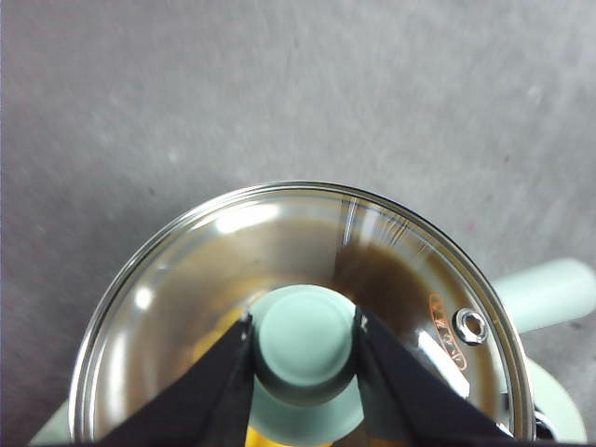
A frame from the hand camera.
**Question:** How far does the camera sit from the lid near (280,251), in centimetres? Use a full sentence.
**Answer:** The z-distance from the camera to the lid near (280,251) is 17.3 centimetres.

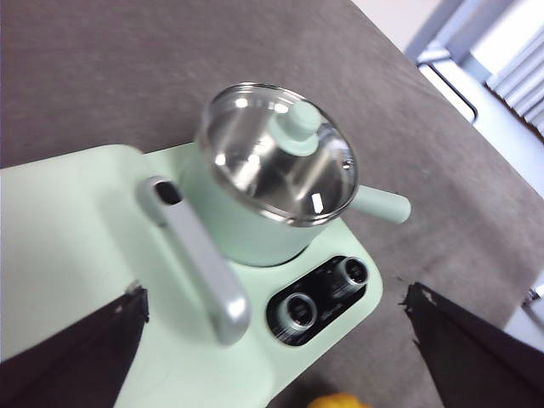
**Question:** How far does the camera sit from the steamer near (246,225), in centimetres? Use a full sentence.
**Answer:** The z-distance from the camera to the steamer near (246,225) is 31.9 centimetres.

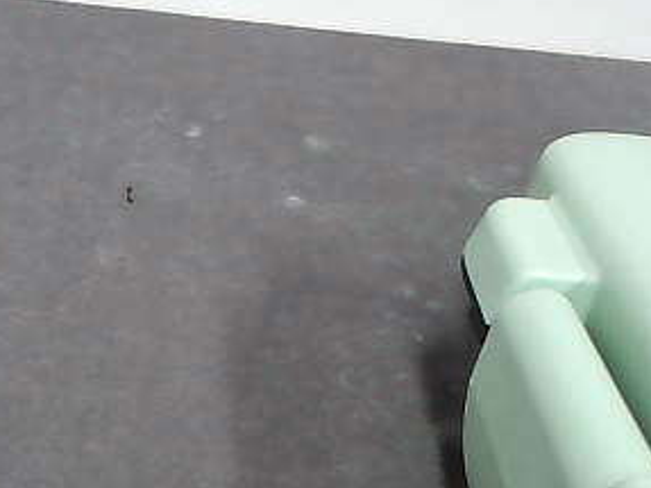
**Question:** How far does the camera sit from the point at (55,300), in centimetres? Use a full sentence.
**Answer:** The z-distance from the camera to the point at (55,300) is 37.2 centimetres.

